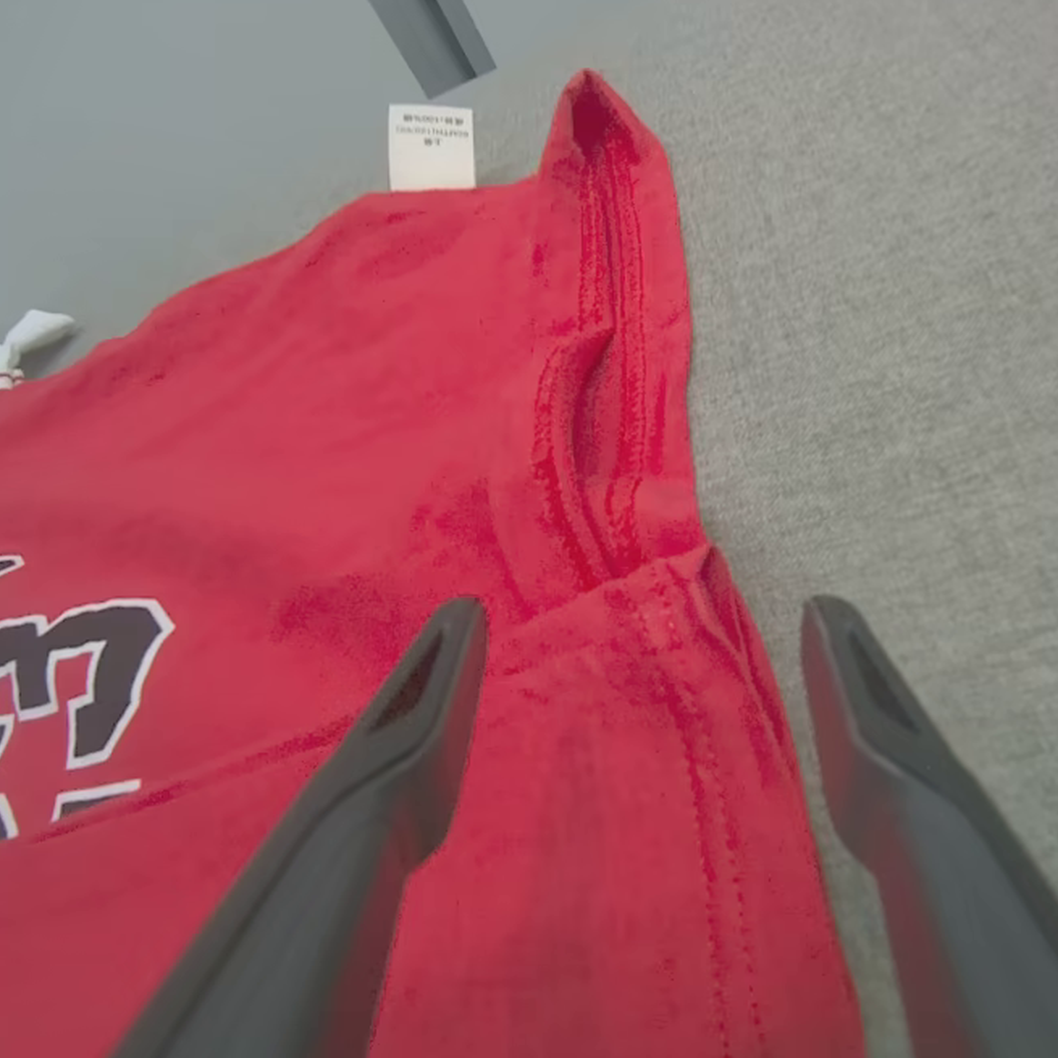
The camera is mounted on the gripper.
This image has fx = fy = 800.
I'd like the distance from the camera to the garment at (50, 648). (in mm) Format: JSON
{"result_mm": 202}

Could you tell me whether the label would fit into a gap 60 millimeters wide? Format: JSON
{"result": true}

